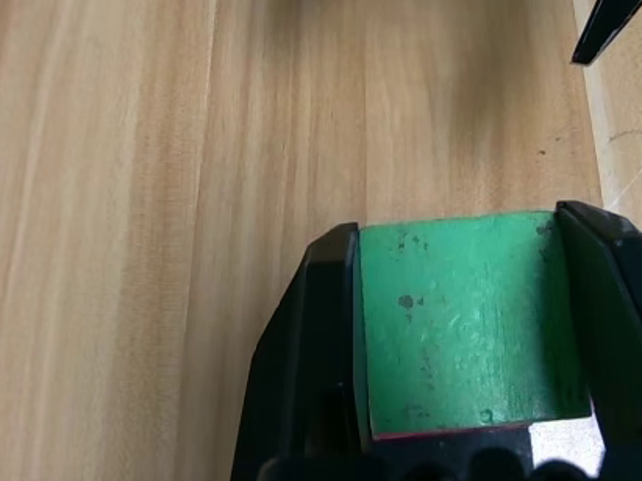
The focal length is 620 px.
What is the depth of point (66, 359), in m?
0.193
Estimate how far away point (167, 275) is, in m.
0.202
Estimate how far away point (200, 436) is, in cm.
18.5
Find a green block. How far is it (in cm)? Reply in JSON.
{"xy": [470, 349], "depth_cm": 11.2}
